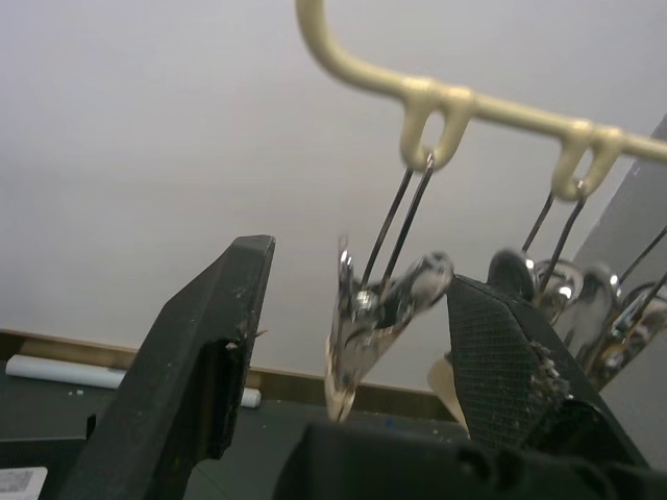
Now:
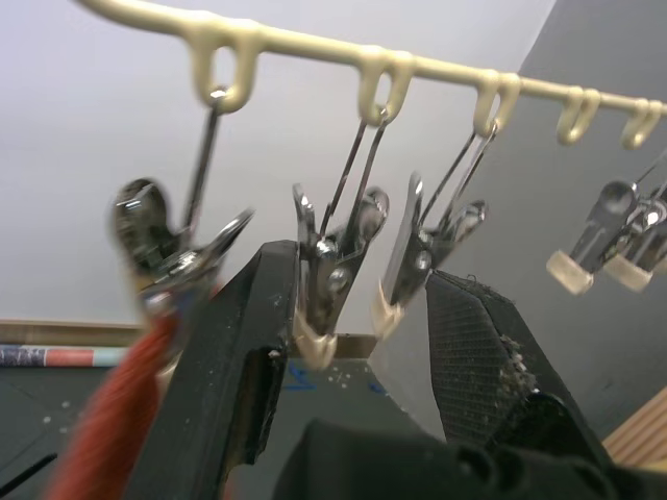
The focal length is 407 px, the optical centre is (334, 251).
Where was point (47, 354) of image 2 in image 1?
hidden
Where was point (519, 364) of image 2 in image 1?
on the gripper
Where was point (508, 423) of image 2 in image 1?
on the gripper
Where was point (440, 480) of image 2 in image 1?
on the gripper
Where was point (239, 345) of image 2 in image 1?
on the gripper
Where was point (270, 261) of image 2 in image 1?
on the gripper
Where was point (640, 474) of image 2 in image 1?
on the gripper
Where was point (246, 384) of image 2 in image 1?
on the gripper
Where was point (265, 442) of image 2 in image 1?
on the gripper
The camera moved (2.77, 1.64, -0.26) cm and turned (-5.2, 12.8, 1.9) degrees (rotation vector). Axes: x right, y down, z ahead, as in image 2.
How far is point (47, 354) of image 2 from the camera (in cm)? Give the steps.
Match in image 1: hidden, so can't triangulate
Estimated depth ≈ 75.2 cm
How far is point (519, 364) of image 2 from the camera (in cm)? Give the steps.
Match in image 1: it moves with the camera, so can't triangulate
Estimated depth ≈ 6.6 cm
